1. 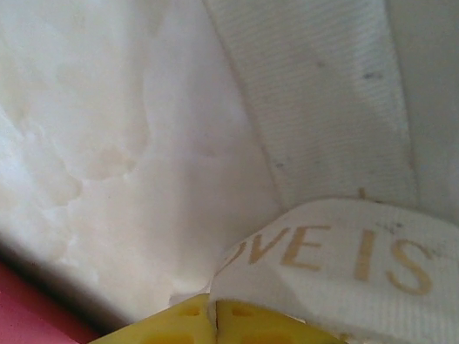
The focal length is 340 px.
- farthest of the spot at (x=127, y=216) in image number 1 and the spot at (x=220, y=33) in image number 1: the spot at (x=127, y=216) in image number 1
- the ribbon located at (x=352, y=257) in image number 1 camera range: 59 mm
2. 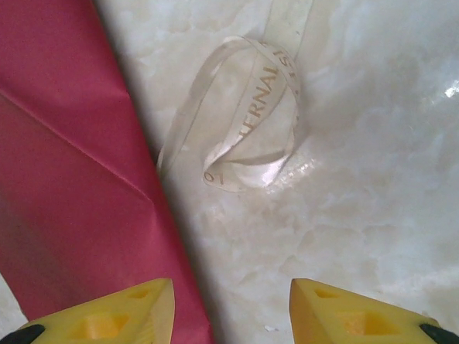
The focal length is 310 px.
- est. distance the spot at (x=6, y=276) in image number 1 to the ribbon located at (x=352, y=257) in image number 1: 134 mm
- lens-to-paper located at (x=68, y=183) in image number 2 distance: 249 mm
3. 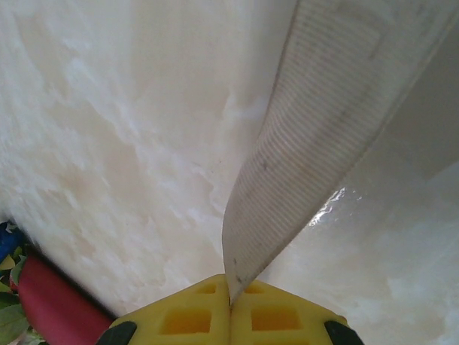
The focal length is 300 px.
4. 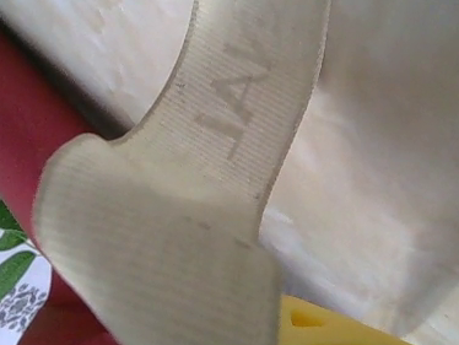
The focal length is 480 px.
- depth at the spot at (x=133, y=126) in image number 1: 76 mm
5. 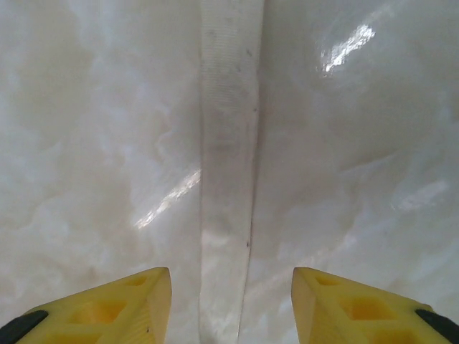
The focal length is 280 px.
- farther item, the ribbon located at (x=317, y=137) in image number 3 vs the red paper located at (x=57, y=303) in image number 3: the red paper
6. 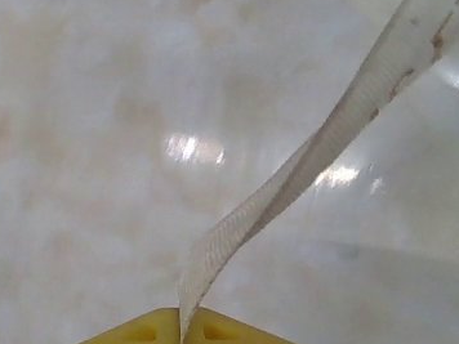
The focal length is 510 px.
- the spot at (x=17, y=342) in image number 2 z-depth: 58 mm
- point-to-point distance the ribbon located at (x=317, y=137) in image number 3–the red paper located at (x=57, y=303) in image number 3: 310 mm
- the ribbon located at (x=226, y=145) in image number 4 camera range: 67 mm
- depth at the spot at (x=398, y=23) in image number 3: 67 mm
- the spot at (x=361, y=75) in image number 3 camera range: 72 mm
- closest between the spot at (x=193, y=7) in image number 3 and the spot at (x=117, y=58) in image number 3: the spot at (x=193, y=7) in image number 3
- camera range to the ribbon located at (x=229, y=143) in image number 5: 124 mm
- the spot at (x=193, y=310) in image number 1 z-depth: 79 mm
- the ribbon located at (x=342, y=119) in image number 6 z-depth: 176 mm
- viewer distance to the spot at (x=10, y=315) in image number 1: 124 mm
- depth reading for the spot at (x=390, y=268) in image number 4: 131 mm
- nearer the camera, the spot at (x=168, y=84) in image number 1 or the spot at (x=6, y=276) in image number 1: the spot at (x=168, y=84) in image number 1
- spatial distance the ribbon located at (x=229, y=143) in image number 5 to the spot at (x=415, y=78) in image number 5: 75 mm
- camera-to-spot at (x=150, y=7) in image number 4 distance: 110 mm
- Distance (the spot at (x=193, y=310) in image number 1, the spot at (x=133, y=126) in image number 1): 45 mm
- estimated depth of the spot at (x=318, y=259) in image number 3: 120 mm
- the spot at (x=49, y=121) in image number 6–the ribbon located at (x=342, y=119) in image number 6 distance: 125 mm
